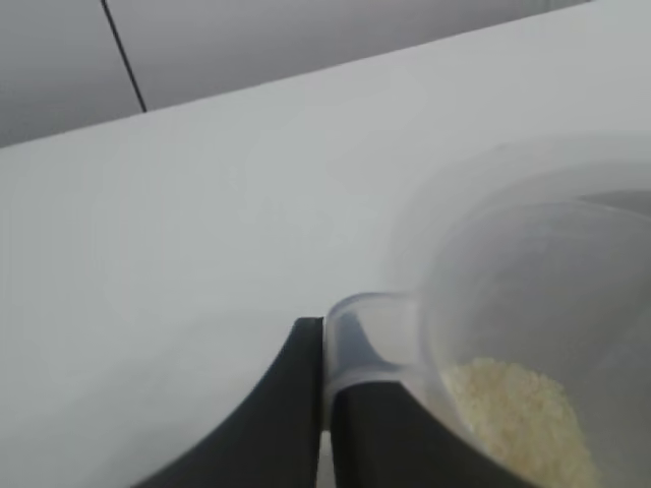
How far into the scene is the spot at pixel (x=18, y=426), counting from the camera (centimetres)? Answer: It's about 22.0cm away.
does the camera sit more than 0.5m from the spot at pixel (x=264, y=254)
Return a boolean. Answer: false
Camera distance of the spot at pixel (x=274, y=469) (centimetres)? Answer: Somewhere near 6.4cm.
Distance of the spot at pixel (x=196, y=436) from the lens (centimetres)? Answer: The spot at pixel (x=196, y=436) sits about 20.8cm away.
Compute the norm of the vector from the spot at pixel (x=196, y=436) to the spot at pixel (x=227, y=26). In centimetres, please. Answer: 36.3cm or so.
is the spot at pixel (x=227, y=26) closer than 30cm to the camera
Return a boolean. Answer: false
